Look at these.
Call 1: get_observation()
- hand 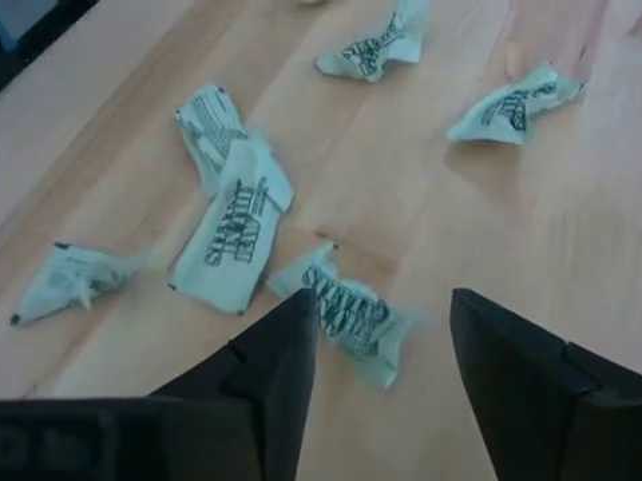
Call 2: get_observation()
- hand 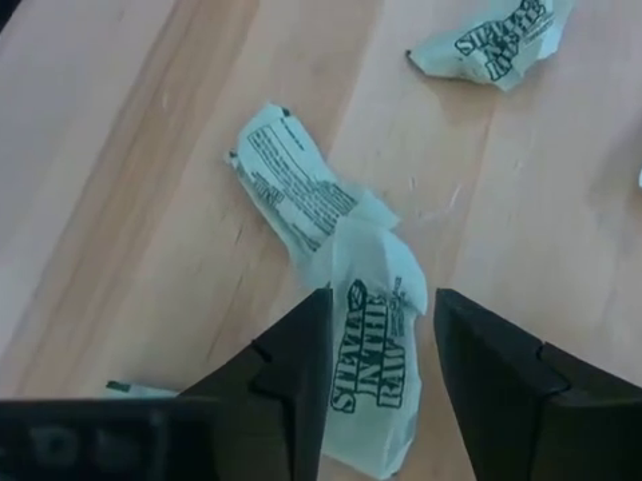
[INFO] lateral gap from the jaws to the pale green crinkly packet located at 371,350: 6mm to the left.
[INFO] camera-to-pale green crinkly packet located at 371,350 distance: 108mm.
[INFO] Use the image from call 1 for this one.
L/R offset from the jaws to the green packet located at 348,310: 12mm to the left.
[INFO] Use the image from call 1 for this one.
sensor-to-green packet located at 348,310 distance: 133mm.
